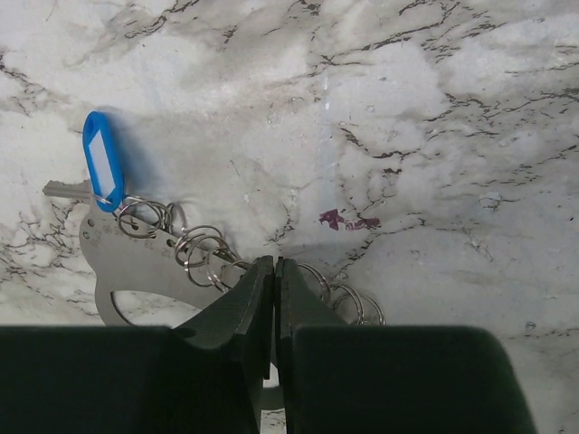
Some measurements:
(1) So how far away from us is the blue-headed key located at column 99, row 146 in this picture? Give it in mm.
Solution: 159
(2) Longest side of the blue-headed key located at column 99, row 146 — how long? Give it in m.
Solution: 0.045
